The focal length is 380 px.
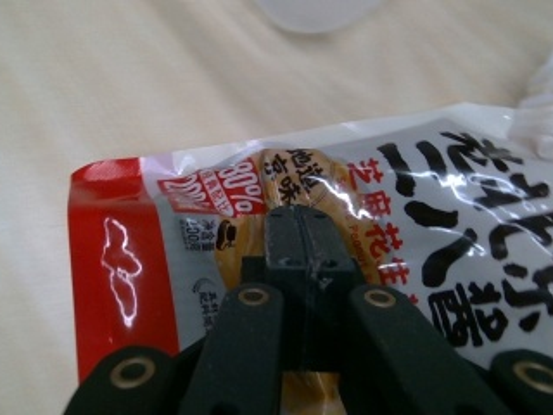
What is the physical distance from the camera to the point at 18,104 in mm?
129

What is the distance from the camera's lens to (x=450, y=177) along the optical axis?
3.67 inches

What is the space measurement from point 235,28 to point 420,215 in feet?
0.317

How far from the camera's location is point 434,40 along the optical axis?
13.8cm

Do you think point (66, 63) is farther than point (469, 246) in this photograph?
Yes

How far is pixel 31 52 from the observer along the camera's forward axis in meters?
0.135

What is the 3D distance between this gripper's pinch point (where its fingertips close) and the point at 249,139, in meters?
0.034

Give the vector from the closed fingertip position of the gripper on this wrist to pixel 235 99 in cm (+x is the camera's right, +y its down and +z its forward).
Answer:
(-1.7, -4.4, 1.8)

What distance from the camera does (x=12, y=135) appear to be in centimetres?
12.5

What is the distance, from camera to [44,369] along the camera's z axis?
105 mm

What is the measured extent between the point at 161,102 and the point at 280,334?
98 millimetres

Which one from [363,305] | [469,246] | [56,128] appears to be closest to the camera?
[363,305]

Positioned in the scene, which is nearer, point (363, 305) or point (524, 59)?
point (363, 305)

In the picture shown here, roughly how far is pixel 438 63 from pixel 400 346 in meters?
0.113

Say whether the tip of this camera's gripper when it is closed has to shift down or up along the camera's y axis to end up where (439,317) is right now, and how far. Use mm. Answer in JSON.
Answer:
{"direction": "down", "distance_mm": 19}

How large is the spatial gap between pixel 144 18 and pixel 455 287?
0.138m

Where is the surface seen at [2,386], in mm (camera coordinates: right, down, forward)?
(-79, 51, 103)

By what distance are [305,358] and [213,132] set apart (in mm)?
80

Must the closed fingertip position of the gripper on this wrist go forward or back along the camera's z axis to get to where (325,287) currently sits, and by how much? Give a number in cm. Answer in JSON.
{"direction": "back", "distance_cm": 3.7}

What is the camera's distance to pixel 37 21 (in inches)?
5.46

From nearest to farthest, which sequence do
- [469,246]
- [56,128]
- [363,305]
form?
[363,305] < [469,246] < [56,128]

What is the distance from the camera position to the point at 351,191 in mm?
94

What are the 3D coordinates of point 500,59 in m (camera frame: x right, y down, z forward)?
(0.079, -0.052, 0.136)

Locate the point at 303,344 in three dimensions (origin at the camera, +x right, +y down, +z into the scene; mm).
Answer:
(5, 28, 77)

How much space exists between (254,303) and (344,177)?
0.137ft

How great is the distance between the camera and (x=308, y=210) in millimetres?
94
